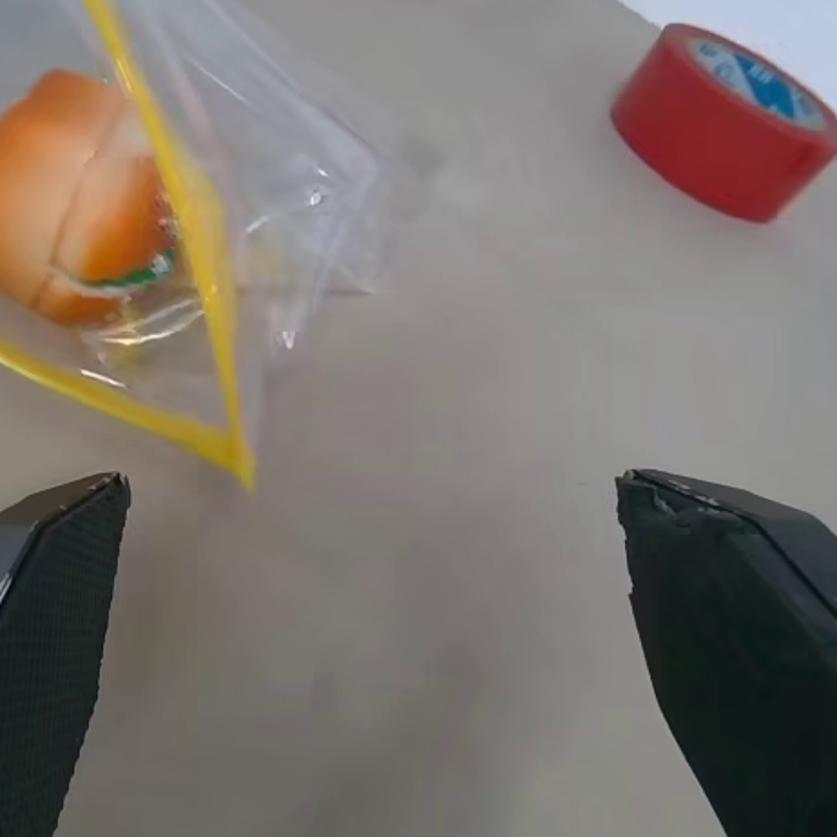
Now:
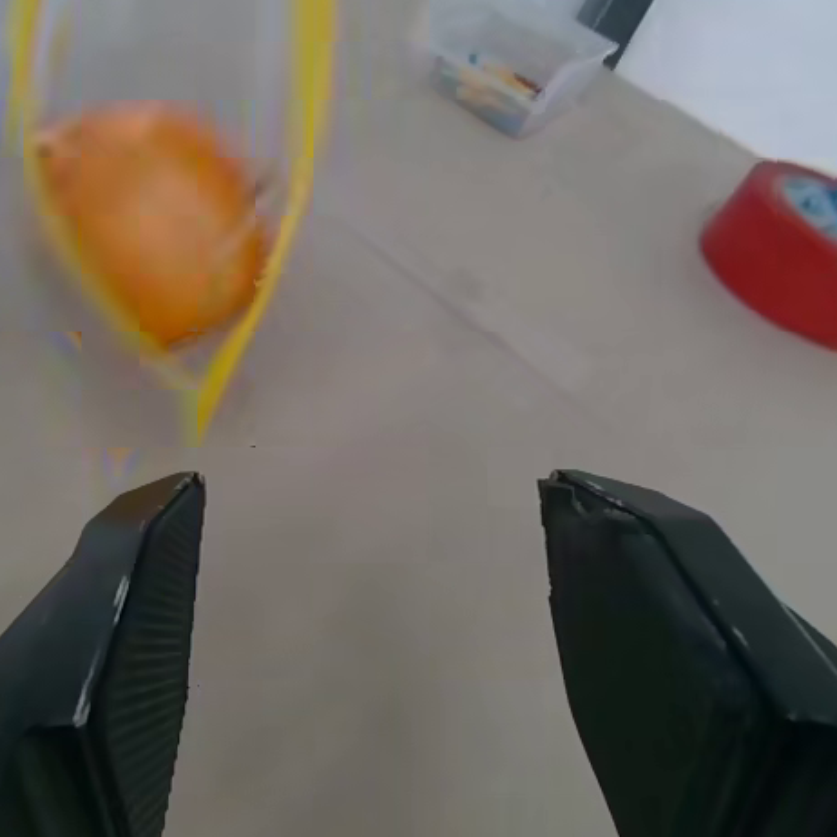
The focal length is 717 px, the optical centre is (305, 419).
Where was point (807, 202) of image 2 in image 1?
[718, 70]
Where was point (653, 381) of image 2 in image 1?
[548, 217]
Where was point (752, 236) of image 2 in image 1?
[662, 98]
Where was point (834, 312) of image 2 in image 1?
[737, 174]
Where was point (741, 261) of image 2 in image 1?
[651, 124]
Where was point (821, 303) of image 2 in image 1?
[725, 164]
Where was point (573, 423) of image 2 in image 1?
[459, 239]
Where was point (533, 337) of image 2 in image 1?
[426, 164]
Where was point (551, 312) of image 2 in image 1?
[449, 147]
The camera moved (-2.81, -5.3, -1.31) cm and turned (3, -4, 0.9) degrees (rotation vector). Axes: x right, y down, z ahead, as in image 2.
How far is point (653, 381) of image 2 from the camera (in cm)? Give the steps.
Same point in image 1: (548, 217)
Lens distortion: small
Corrected for the turn = (548, 217) rotated by (-3, 4, -0.9) degrees = (599, 248)
Disparity in y = 248 - 381 = -133 px
Pixels from centre = 248 - 419 = -171 px
Depth = (focal length * move down - pixels from centre * move ahead) / disparity = (717 * (-5.3) - (-171) * (-1.31)) / (-133) = (-3800.1 - 224.01) / (-133) = -4024.11 / (-133) = 30.3 cm
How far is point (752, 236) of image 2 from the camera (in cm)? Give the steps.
Same point in image 1: (662, 98)
Lens distortion: small
Corrected for the turn = (662, 98) rotated by (-3, 4, -0.9) degrees = (713, 125)
Disparity in y = 125 - 236 = -111 px
Pixels from centre = 125 - 419 = -294 px
Depth = (focal length * move down - pixels from centre * move ahead) / disparity = (717 * (-5.3) - (-294) * (-1.31)) / (-111) = (-3800.1 - 385.14) / (-111) = -4185.24 / (-111) = 37.7 cm
